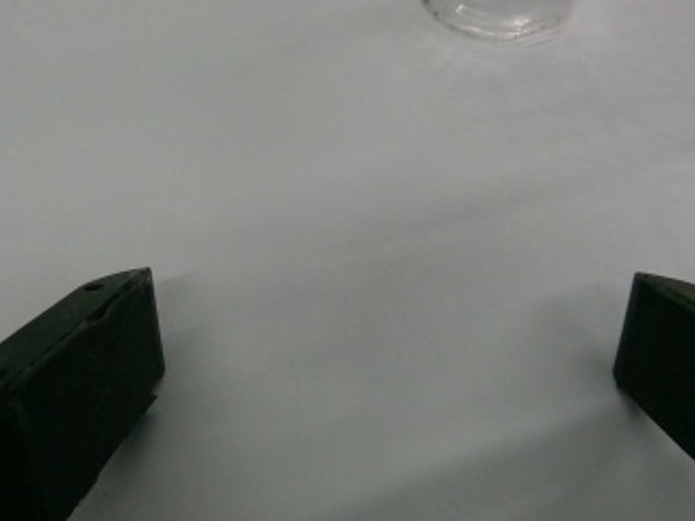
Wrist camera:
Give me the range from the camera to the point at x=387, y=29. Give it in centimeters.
14.9 centimeters
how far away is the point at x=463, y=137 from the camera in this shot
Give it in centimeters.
12.9 centimeters
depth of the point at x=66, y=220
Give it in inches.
4.6 inches
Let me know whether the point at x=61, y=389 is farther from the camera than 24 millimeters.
yes
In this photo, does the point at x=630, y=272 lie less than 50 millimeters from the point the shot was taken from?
no
